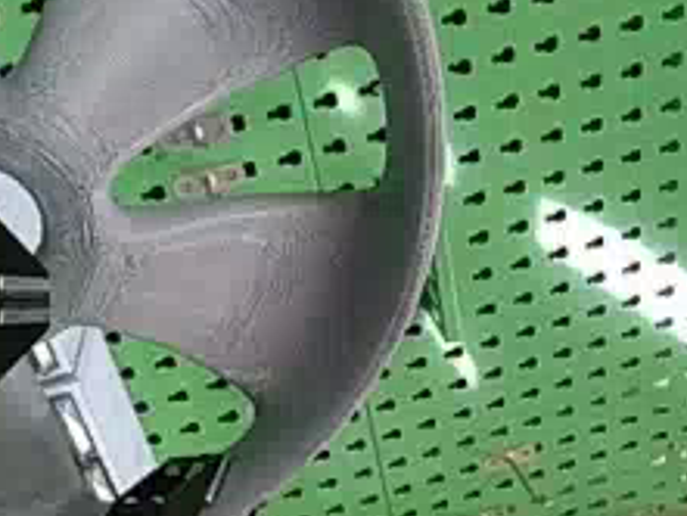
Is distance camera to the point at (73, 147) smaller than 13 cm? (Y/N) N
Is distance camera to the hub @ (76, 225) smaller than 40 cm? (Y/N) Y
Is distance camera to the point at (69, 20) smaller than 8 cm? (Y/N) N
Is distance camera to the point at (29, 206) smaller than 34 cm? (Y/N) N
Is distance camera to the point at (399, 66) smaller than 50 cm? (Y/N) Y
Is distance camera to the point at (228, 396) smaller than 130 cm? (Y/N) Y
